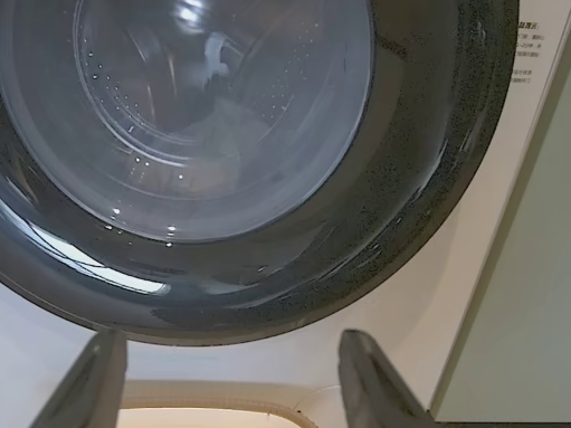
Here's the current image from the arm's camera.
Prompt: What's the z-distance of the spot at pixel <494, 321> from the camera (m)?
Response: Looks like 0.599 m.

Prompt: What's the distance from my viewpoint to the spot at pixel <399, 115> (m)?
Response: The camera is 0.448 m from the spot at pixel <399, 115>.

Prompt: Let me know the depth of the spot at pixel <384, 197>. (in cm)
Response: Roughly 47.3 cm from the viewpoint.

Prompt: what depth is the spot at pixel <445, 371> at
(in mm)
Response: It's roughly 634 mm from the lens.

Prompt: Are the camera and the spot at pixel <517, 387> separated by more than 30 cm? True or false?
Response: True.

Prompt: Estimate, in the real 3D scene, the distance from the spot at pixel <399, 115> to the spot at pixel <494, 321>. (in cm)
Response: Straight line: 28.1 cm.

